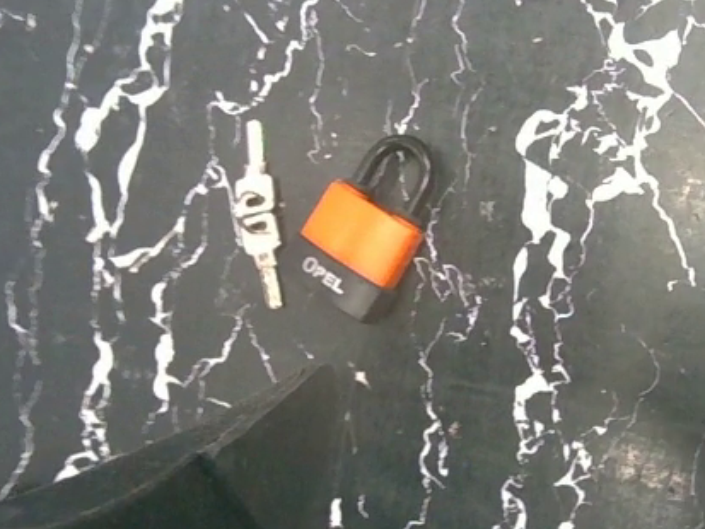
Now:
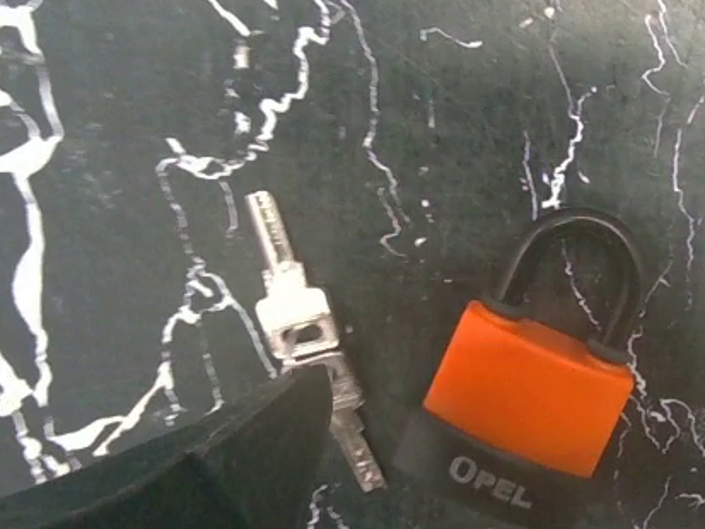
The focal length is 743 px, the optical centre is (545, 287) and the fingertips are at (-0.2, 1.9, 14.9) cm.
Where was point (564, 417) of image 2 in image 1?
[374, 245]
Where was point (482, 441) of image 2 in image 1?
[325, 251]
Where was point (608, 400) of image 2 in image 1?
[401, 240]
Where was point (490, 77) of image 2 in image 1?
[376, 71]
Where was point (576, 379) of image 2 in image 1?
[384, 225]
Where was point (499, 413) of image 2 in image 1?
[336, 236]
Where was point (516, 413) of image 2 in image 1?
[345, 237]
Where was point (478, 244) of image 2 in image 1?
[356, 160]
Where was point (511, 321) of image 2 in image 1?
[358, 191]
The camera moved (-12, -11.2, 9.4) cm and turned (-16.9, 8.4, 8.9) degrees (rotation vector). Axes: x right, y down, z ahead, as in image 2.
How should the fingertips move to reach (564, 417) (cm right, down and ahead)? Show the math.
In image 1: (374, 245)
Lens distortion: small
With the camera's turn undone = (374, 245) rotated by (16.9, -8.4, -8.9) degrees = (217, 47)
Shift in y = 47 - 417 = -370 px
Pixels from centre = 47 - 287 = -240 px
Depth = (focal length * move down - pixels from centre * move ahead) / shift = (743 * (-11.2) - (-240) * 9.4) / (-370) = (-8321.6 - (-2256)) / (-370) = -6065.6 / (-370) = 16.4 cm
Right of the camera = (x - centre x) * depth / focal length = (564 - 545) * 16.4 / 743 = 0.4 cm
Down from the camera = (y - centre y) * depth / focal length = (417 - 287) * 16.4 / 743 = 2.9 cm
Offset = (right, down, depth) - fingertips = (0.4, 2.9, 16.4) - (-0.2, 1.9, 14.9) = (0.6, 1.0, 1.5) cm
If I closed now, would that point be between the fingertips? maybe
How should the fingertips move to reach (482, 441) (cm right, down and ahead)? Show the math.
In image 1: (325, 251)
Lens distortion: small
With the camera's turn undone = (325, 251) rotated by (16.9, -8.4, -8.9) degrees = (162, 62)
Shift in y = 62 - 441 = -379 px
Pixels from centre = 62 - 287 = -225 px
Depth = (focal length * move down - pixels from centre * move ahead) / shift = (743 * (-11.2) - (-225) * 9.4) / (-379) = (-8321.6 - (-2115)) / (-379) = -6206.6 / (-379) = 16.4 cm
Right of the camera = (x - centre x) * depth / focal length = (482 - 545) * 16.4 / 743 = -1.4 cm
Down from the camera = (y - centre y) * depth / focal length = (441 - 287) * 16.4 / 743 = 3.4 cm
Offset = (right, down, depth) - fingertips = (-1.4, 3.4, 16.4) - (-0.2, 1.9, 14.9) = (-1.2, 1.5, 1.5) cm
If I closed now, would that point be between the fingertips? no
